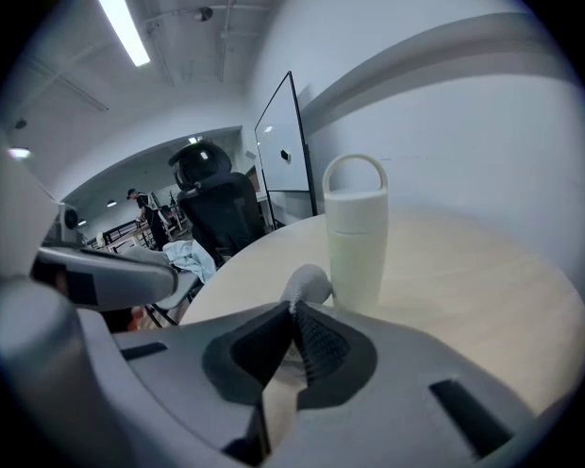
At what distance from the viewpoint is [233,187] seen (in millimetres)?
476

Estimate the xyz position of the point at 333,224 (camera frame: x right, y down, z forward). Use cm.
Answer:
(3.6, -0.9, 12.1)

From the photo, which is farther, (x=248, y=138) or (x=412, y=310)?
(x=248, y=138)

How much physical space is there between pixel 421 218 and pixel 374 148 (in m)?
0.511

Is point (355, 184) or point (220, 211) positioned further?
point (355, 184)

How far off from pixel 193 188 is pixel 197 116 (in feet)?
9.430

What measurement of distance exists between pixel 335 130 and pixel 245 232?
96.4 cm

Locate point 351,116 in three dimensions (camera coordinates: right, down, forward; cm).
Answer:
(38.0, -75.7, 72.1)

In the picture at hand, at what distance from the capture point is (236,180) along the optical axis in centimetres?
45.8

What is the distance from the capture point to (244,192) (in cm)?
48.4

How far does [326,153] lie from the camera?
1072 mm

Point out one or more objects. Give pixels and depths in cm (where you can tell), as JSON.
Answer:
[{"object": "drink container", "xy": [356, 244], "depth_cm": 11.6}, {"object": "grey cloth", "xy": [309, 280]}]

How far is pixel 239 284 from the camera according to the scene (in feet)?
0.985

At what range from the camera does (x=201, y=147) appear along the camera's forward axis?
0.424 m

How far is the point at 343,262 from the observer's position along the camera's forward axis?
0.128 meters

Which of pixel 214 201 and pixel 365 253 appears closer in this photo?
pixel 365 253

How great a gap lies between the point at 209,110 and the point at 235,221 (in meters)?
2.988

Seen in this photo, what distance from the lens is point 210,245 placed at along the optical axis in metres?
0.766
